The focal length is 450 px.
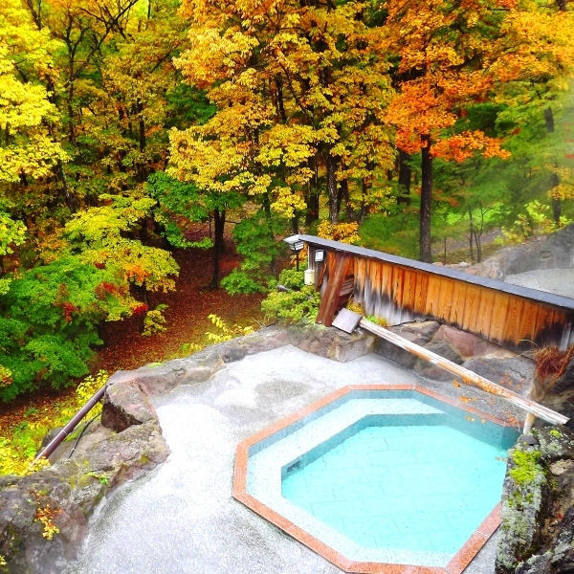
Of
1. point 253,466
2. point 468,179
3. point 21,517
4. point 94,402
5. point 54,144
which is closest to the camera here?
point 21,517

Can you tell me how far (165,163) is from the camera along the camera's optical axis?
57.7 feet

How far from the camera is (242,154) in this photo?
43.3 ft

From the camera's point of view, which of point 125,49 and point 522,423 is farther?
point 125,49

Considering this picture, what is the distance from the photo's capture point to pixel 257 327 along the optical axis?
1505 centimetres

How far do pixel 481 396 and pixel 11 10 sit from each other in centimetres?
1410

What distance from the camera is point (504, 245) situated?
15422 millimetres

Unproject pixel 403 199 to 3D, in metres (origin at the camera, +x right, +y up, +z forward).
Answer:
(4.48, 3.37, 17.27)

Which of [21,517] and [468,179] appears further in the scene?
[468,179]

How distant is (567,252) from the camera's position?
13.0 m

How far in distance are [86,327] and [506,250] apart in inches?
504

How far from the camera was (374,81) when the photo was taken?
12742 mm

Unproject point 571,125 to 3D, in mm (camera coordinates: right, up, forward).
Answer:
(7517, 4257, 11828)

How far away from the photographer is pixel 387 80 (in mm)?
12961

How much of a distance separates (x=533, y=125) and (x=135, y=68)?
12121 mm

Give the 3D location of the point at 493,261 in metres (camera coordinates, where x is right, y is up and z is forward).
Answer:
(5.73, 0.70, 12.44)

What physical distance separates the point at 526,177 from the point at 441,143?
355cm

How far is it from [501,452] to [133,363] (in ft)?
36.7

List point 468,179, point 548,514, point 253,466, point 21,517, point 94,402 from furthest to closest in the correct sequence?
point 468,179 > point 94,402 > point 253,466 > point 21,517 > point 548,514

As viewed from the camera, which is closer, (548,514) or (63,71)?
(548,514)

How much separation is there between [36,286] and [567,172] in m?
14.3

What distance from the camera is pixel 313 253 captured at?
1083 centimetres

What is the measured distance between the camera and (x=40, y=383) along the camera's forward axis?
13102mm
